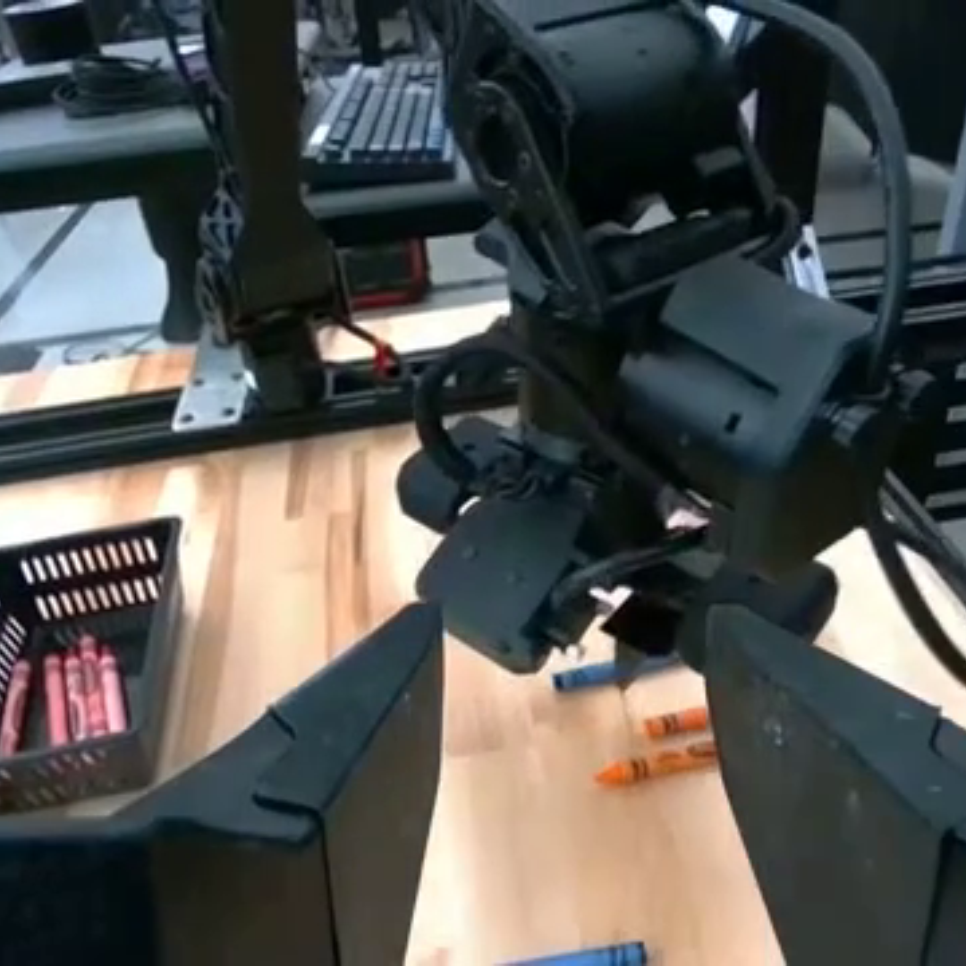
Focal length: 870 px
- lateral move to align with the red crayon at <22, 669>: Left by 26.3 cm
- the orange crayon at <626, 774> in-plane end effector correction: Right by 4.5 cm, down by 19.1 cm
- remaining stroke from the gripper tips to the red crayon at <22, 669>: 29.9 cm
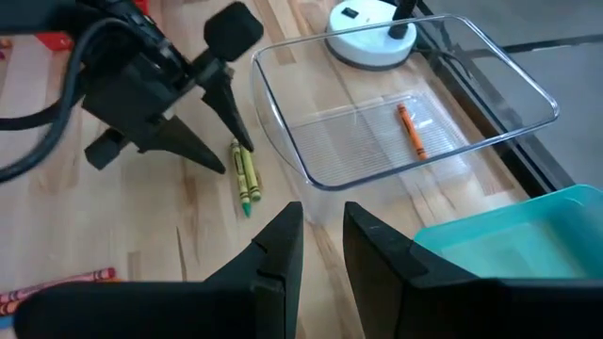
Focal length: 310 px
- lateral move to align with the teal tray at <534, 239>: Right by 22.0 cm
- the red crayon at <101, 274> in-plane end effector correction: Left by 17.4 cm, down by 11.5 cm
- remaining stroke from the gripper tips to the teal tray: 15.8 cm
